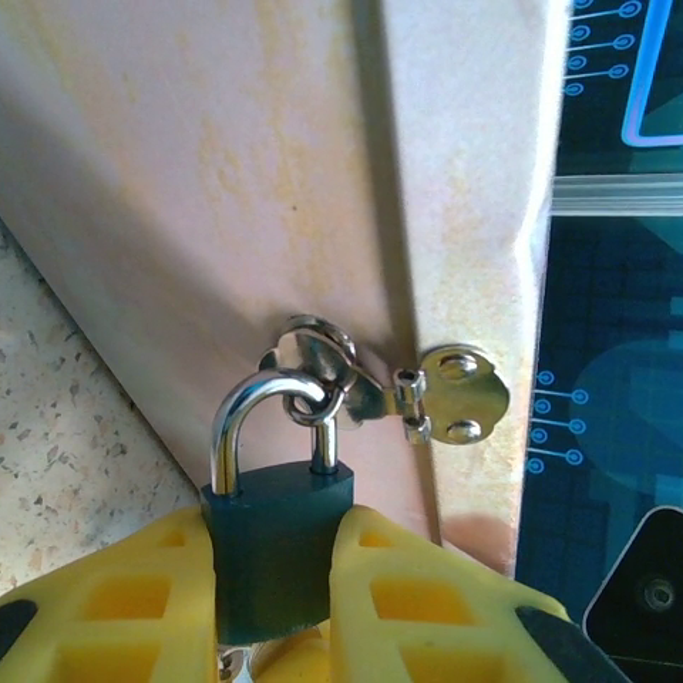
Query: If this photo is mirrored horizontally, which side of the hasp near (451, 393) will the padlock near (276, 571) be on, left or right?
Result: Right.
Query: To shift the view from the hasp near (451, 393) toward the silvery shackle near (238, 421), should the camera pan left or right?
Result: Left.
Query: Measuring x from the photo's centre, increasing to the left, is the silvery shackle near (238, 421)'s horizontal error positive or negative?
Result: Positive.
